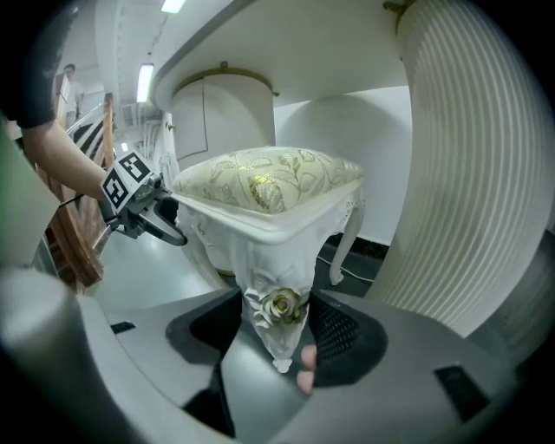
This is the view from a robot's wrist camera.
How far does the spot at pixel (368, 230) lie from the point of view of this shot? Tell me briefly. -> It's about 522 millimeters away.
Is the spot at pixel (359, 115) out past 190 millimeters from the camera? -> Yes.
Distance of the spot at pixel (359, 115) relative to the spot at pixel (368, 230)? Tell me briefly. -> I get 472 millimeters.
